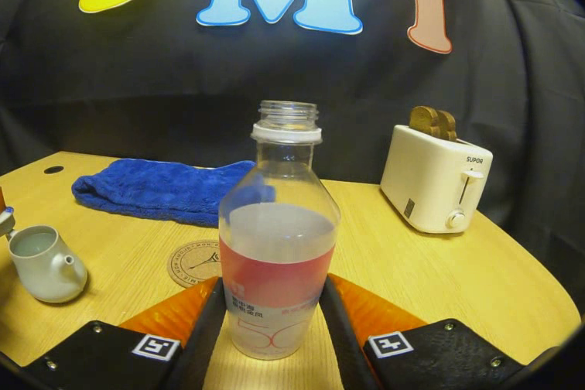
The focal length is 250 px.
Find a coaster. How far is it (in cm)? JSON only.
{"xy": [192, 266], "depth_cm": 22.3}
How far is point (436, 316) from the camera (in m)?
0.16
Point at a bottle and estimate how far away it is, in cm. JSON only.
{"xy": [278, 210], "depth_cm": 9.8}
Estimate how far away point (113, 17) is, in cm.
42.2
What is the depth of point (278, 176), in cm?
10.3
